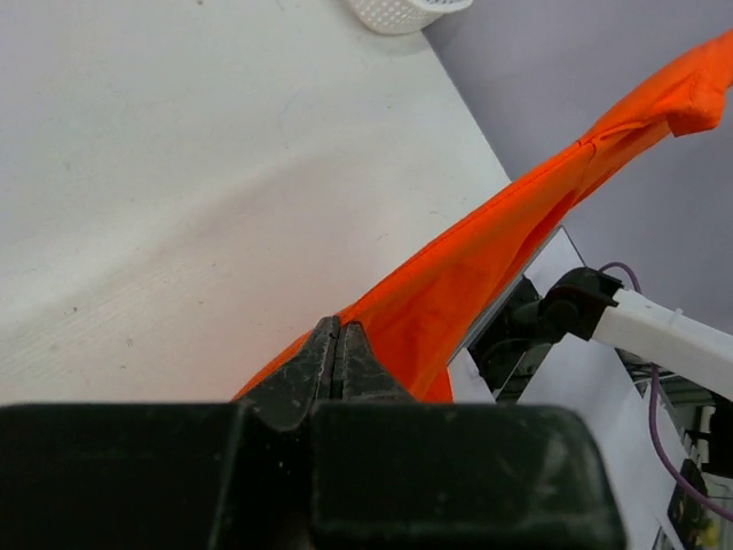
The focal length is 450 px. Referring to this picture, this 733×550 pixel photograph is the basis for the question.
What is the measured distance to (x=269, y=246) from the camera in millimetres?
450

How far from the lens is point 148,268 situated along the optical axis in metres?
0.38

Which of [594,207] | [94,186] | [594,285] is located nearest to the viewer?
[94,186]

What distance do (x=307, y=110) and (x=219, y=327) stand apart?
11.30 inches

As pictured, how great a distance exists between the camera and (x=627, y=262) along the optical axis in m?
0.80

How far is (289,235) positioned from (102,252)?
0.576 feet

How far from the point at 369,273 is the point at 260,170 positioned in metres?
0.17

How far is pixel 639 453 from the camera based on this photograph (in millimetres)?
775

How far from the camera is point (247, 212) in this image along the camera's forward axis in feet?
1.47

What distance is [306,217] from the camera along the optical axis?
49.0 centimetres

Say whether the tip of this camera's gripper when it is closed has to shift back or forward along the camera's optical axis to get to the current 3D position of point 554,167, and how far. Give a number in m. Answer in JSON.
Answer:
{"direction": "forward", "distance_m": 0.042}

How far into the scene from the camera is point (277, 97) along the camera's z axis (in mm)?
514

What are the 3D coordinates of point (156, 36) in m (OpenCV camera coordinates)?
(-0.200, -0.242, 0.442)

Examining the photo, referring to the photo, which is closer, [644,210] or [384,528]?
[384,528]

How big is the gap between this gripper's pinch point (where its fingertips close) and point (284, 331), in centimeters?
29.3

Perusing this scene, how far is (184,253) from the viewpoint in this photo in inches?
15.62

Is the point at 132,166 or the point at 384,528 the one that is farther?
the point at 132,166

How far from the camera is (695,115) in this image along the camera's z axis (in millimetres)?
221

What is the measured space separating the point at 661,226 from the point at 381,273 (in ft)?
1.71

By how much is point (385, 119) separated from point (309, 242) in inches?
9.59

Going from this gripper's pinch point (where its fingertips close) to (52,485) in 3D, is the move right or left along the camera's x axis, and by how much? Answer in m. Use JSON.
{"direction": "left", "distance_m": 0.016}

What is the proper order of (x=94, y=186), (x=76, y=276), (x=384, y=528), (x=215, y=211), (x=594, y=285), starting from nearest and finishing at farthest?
(x=384, y=528) → (x=76, y=276) → (x=94, y=186) → (x=215, y=211) → (x=594, y=285)

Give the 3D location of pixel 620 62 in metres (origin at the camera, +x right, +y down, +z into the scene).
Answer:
(0.391, -0.323, 0.663)

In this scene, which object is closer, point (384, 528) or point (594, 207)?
point (384, 528)

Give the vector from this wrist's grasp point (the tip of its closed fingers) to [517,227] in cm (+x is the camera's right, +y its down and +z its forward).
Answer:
(7.4, -3.9, 4.4)

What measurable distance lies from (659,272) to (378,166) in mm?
549

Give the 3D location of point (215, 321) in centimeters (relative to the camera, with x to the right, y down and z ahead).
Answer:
(-12.5, 3.7, 39.6)
